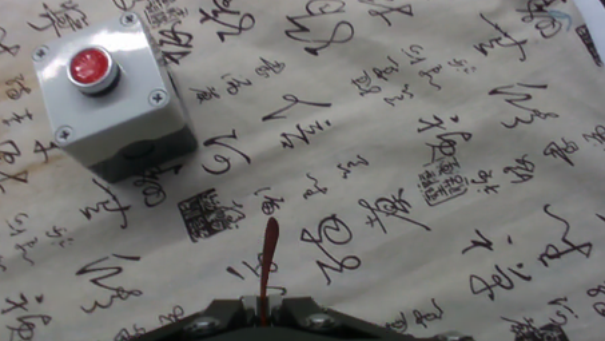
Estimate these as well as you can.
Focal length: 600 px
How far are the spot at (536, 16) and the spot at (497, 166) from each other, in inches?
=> 4.7 in
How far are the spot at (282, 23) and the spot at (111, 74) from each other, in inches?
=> 5.9 in
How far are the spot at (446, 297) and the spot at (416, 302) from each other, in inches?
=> 0.8 in
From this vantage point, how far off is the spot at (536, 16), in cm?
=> 44.4 cm
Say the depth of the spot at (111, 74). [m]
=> 0.351 m
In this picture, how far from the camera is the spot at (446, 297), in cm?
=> 39.4 cm
